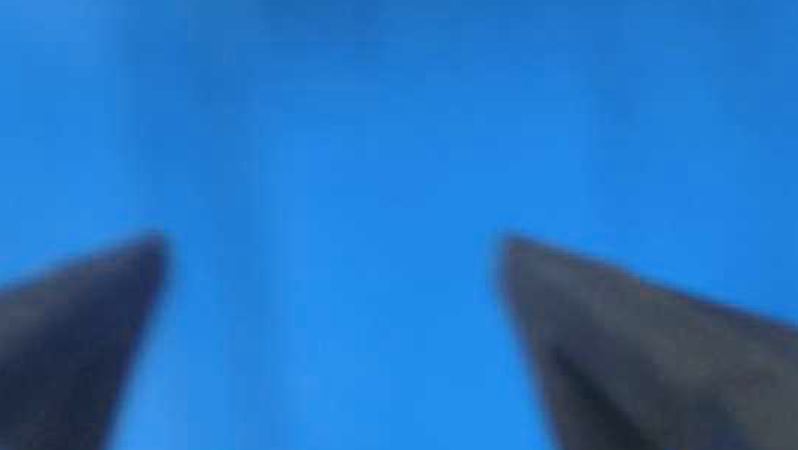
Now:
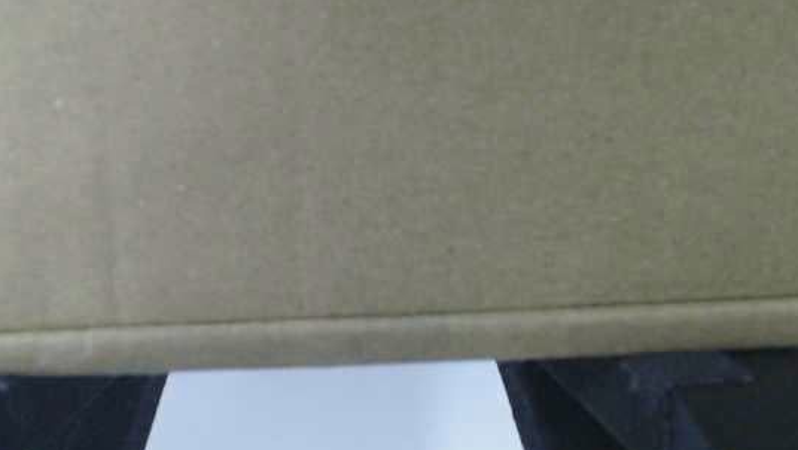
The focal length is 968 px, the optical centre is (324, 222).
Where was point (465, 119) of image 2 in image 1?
out of view
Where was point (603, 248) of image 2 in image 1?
out of view
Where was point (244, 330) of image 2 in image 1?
out of view
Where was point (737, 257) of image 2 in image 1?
out of view
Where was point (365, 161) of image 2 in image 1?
out of view
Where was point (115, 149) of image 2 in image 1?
out of view
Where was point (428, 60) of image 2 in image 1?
out of view
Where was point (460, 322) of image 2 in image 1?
out of view
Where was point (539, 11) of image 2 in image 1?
out of view
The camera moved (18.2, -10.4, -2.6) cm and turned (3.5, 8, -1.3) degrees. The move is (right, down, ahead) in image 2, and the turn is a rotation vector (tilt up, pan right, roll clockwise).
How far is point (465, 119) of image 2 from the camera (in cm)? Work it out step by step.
Same point in image 1: out of view, so can't triangulate
Depth ≈ 8.5 cm
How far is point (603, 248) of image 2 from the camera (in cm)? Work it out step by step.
Same point in image 1: out of view, so can't triangulate
Depth ≈ 9.0 cm
